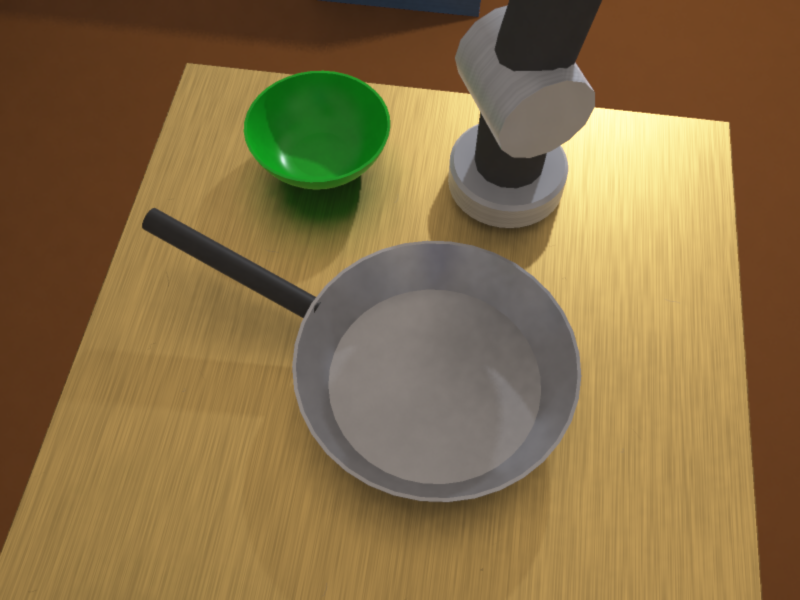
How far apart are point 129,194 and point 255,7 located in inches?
26.78

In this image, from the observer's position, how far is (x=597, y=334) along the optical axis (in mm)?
758

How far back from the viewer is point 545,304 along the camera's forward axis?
2.394ft

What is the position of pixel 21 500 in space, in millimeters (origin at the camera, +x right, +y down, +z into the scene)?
(-309, 164, 680)

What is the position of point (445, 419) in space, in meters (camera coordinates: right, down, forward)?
(0.039, 0.102, 0.712)

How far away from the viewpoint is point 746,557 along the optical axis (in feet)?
2.16

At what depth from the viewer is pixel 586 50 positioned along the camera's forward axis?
2195 millimetres

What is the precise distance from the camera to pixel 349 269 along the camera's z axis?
73.9cm

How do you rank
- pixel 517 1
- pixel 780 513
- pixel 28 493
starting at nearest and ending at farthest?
pixel 517 1 → pixel 28 493 → pixel 780 513

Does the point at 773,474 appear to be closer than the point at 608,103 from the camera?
Yes

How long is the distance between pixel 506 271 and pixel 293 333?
20.1cm

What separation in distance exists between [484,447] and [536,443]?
1.77 inches

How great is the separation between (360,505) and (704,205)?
1.483ft

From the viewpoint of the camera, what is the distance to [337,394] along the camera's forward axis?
28.48 inches

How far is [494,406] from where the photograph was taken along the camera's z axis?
71.8 centimetres

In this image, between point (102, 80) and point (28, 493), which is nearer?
point (28, 493)

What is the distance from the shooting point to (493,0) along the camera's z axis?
2.29m

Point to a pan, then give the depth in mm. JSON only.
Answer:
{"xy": [421, 363], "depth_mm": 739}
